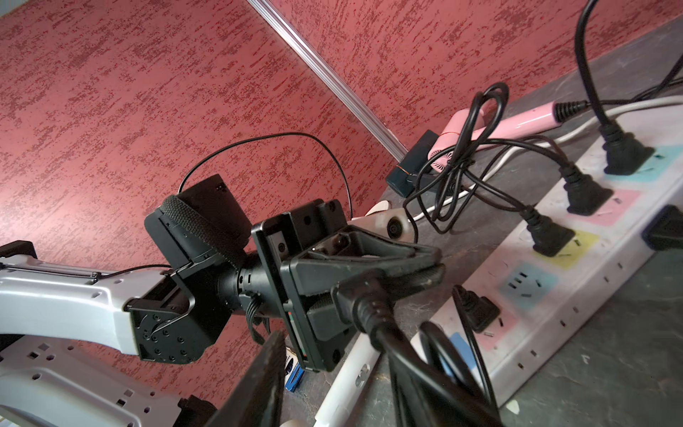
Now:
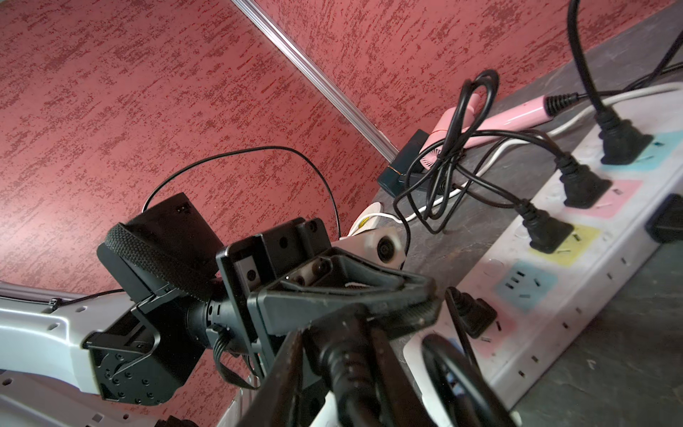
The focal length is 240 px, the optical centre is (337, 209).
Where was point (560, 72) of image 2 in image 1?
[571, 78]
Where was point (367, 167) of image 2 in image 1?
[375, 165]
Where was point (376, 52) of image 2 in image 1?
[388, 52]
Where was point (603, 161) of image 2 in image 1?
[606, 171]
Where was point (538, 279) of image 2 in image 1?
[539, 280]
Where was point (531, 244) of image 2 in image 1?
[534, 248]
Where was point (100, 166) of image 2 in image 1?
[120, 161]
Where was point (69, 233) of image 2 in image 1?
[91, 224]
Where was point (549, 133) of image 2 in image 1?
[556, 140]
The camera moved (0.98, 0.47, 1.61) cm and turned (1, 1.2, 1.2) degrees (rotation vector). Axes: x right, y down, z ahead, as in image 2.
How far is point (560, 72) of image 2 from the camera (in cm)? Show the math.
Match in image 1: (571, 78)
Lens distortion: small, but non-square pixels can throw off triangulation
Depth ≈ 37.2 cm
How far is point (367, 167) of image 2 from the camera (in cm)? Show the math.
Match in image 1: (375, 165)
Lens distortion: small
Corrected for the turn = (375, 165) rotated by (-1, -1.2, -1.2) degrees = (369, 169)
Parallax in x = 369 - 367 = 2 px, too small to triangulate
Depth ≈ 81.2 cm
